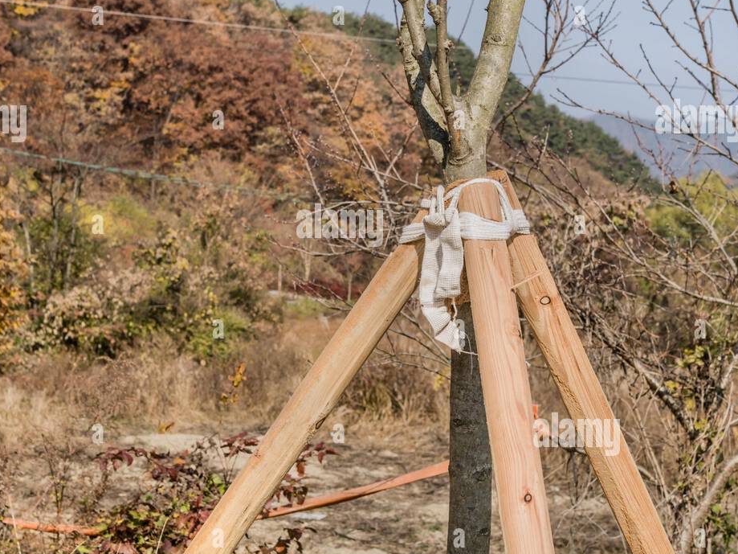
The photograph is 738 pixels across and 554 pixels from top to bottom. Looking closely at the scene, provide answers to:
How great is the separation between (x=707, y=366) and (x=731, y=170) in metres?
0.84

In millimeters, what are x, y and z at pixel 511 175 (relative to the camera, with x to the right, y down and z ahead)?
(624, -445, 4175)

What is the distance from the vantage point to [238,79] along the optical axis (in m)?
17.9

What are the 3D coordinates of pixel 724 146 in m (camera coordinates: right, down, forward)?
(1.17, -0.43, 3.14)

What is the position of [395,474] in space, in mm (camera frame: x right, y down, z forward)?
(193, 1449, 6973)

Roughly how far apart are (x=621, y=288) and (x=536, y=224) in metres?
1.75

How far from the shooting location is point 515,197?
2197mm

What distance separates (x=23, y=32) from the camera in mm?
19385

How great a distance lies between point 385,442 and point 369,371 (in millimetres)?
771

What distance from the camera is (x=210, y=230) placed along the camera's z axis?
1120 centimetres

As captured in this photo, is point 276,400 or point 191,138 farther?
point 191,138

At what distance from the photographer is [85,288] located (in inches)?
373

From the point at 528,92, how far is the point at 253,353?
253 inches

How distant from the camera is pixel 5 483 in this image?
15.2 ft

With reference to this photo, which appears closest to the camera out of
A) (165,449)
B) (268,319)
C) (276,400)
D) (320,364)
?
(320,364)

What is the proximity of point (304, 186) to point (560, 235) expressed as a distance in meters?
10.2

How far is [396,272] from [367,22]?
20.6 metres

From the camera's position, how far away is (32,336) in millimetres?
9193

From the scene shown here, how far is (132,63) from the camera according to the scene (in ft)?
60.6

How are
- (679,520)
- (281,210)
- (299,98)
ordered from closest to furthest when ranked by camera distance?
1. (679,520)
2. (281,210)
3. (299,98)

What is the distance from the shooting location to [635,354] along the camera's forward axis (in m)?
3.80

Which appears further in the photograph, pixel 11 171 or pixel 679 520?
pixel 11 171

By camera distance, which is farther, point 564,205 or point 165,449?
point 165,449
